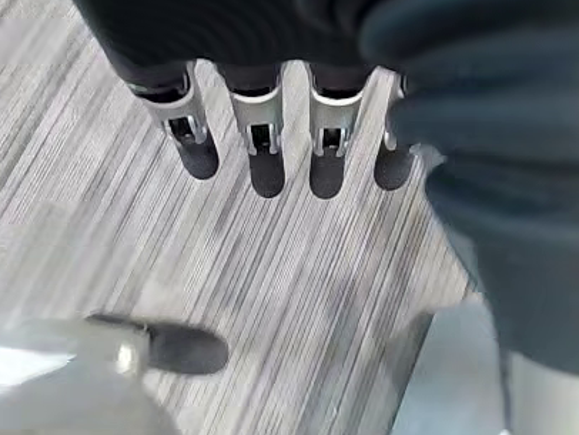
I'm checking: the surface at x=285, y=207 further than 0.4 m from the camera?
yes

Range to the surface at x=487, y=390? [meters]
0.424

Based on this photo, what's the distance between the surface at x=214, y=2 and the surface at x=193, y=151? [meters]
0.091

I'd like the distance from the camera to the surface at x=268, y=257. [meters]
0.593

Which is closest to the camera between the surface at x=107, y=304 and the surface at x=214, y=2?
surface at x=214, y=2

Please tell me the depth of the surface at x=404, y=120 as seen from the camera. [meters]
0.072

